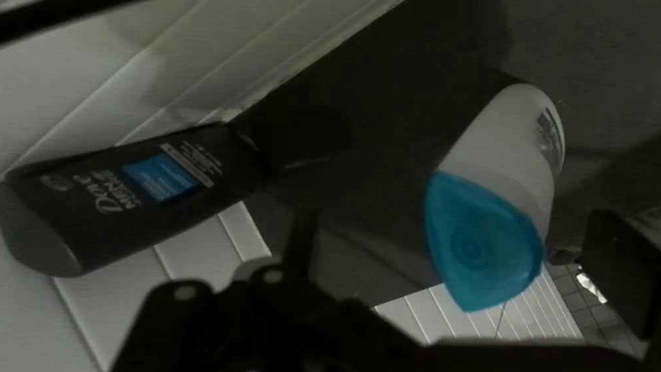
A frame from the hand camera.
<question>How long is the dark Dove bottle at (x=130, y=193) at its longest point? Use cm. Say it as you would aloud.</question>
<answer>twenty centimetres</answer>
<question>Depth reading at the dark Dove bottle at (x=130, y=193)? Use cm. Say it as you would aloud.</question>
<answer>thirty-two centimetres</answer>
